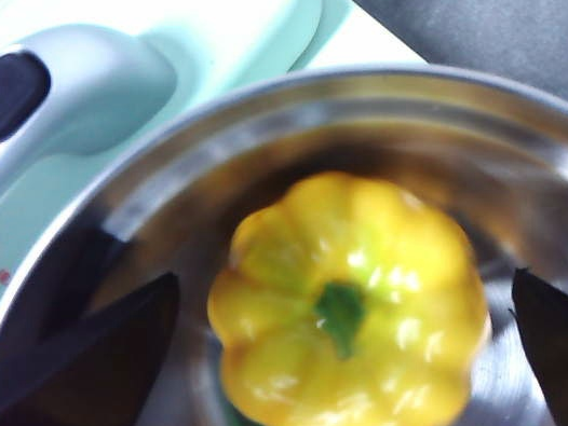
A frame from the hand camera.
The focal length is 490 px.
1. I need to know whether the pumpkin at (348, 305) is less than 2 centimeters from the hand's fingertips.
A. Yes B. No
A
